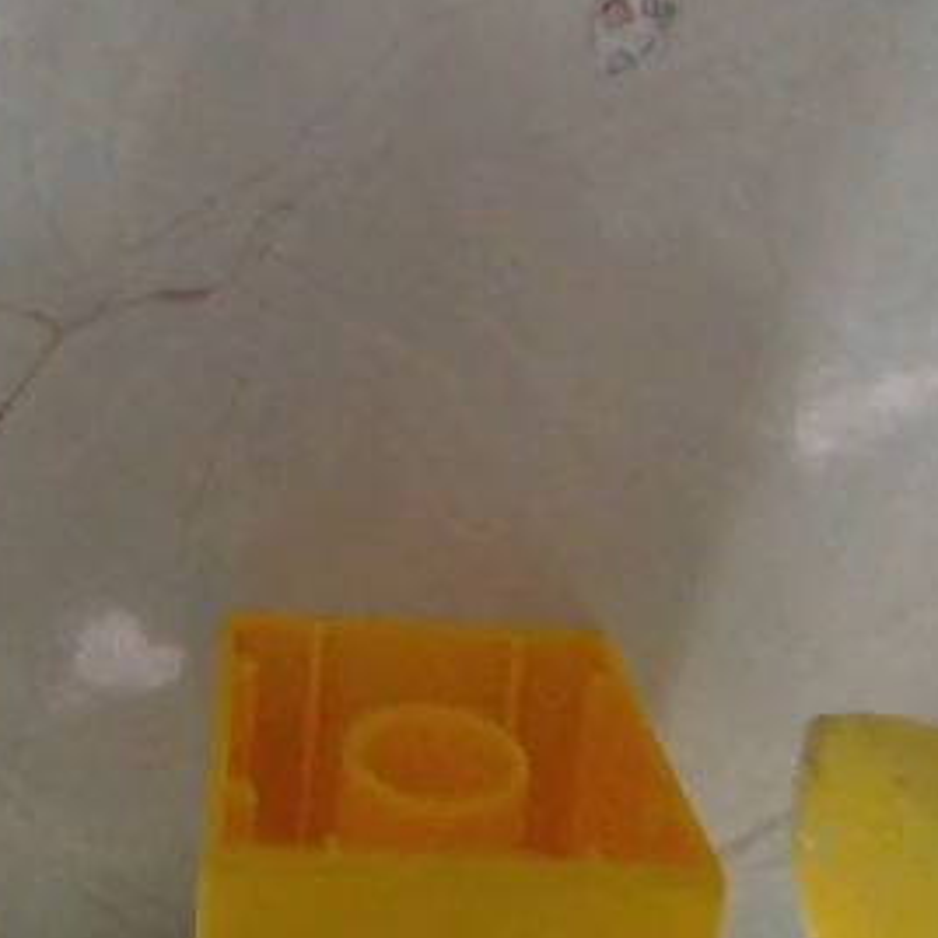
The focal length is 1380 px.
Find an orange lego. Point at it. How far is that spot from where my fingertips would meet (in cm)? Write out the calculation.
Where the fingertips would meet: at (334, 790), depth ≈ 9.3 cm
Orange lego: at (463, 880), depth ≈ 8.0 cm
Ahead = object depth - fingertip depth = 8.0 - 9.3 = -1.3 cm
Right of the fingertips ≈ 0.7 cm
Down from the fingertips ≈ 0.1 cm
Total distance = sqrt(ahead^2 + right^2 + down^2) = sqrt((-1.3)^2 + 0.7^2 + 0.1^2) = 1.5 cm
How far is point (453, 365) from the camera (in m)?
0.106
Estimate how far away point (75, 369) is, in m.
0.105
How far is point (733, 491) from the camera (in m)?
0.110
